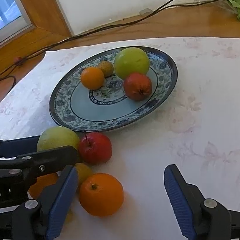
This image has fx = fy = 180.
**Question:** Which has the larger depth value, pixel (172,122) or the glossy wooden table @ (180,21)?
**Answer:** the glossy wooden table @ (180,21)

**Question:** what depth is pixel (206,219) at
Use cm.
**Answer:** 6.5 centimetres

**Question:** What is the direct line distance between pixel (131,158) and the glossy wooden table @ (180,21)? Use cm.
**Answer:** 36.8 centimetres

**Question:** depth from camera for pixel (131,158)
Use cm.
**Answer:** 16.8 centimetres

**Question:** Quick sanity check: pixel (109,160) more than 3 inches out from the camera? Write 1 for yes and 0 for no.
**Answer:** 1

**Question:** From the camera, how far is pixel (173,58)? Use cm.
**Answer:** 25.8 centimetres

